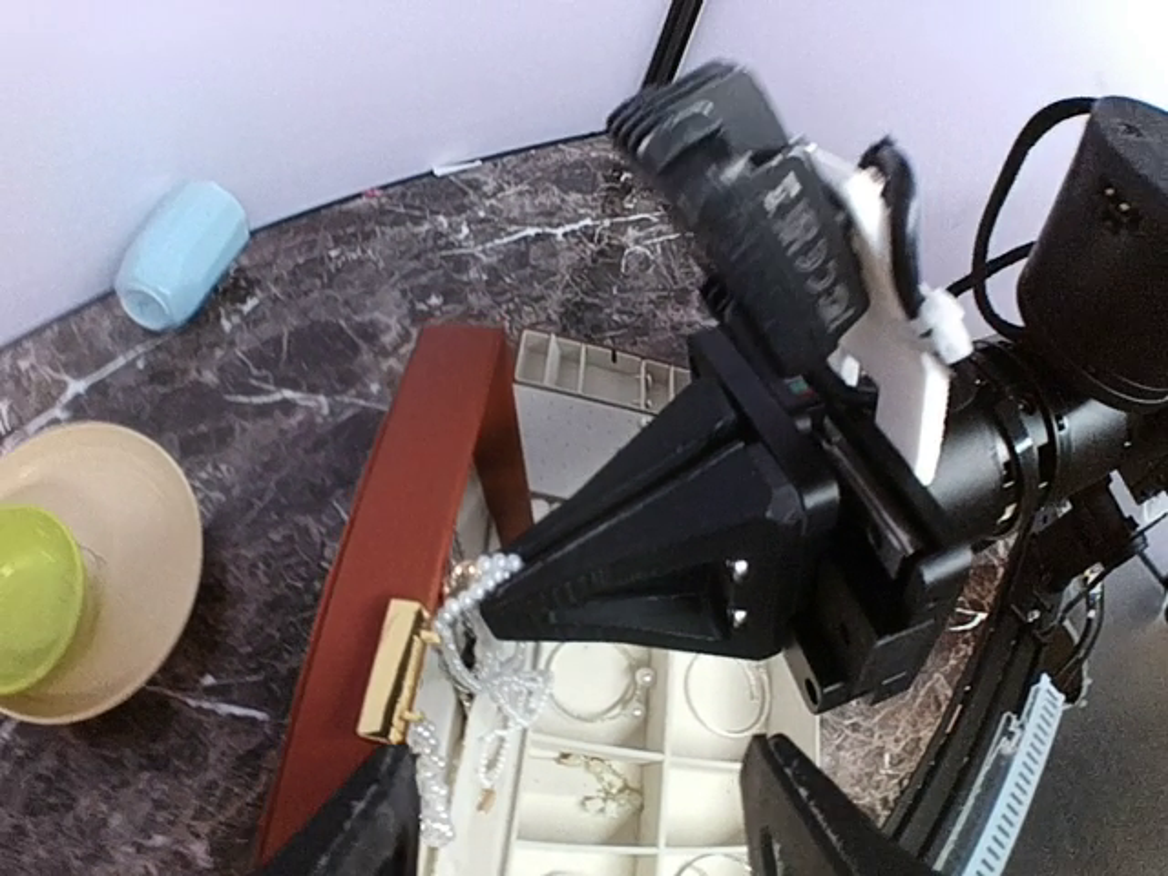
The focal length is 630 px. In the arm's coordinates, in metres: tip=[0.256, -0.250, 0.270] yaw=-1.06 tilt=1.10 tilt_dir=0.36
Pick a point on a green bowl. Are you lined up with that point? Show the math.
Green bowl: pixel (42, 570)
Where the gripper would land if it went straight down: (471, 821)
Error right in the picture ~ -0.270 m
Error up in the picture ~ 0.099 m
Picture right, in the arm's axes = (cos(yaw), sin(yaw)) = (cos(-1.06), sin(-1.06)) = (0.489, -0.872)
Picture up, in the arm's axes = (-sin(yaw), cos(yaw)) = (0.872, 0.489)
Move = error right * picture right + error up * picture up = -0.270 * (0.489, -0.872) + 0.099 * (0.872, 0.489) = (-0.046, 0.284) m
Goal = tip + move = (0.256, -0.250) + (-0.046, 0.284) = (0.210, 0.034) m
Length of the move = sqrt((-0.046)**2 + 0.284**2) = 0.288 m
Lined up (within 0.02 m)? 0.288 >= 0.02, so no
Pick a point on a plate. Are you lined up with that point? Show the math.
Plate: pixel (115, 488)
Where the gripper would land if it went straight down: (471, 821)
Error right in the picture ~ -0.244 m
Error up in the picture ~ 0.170 m
Picture right, in the arm's axes = (cos(yaw), sin(yaw)) = (cos(-1.06), sin(-1.06)) = (0.489, -0.872)
Picture up, in the arm's axes = (-sin(yaw), cos(yaw)) = (0.872, 0.489)
Move = error right * picture right + error up * picture up = -0.244 * (0.489, -0.872) + 0.170 * (0.872, 0.489) = (0.029, 0.296) m
Goal = tip + move = (0.256, -0.250) + (0.029, 0.296) = (0.285, 0.046) m
Length of the move = sqrt(0.029**2 + 0.296**2) = 0.297 m
Lined up (within 0.02 m)? 0.297 >= 0.02, so no
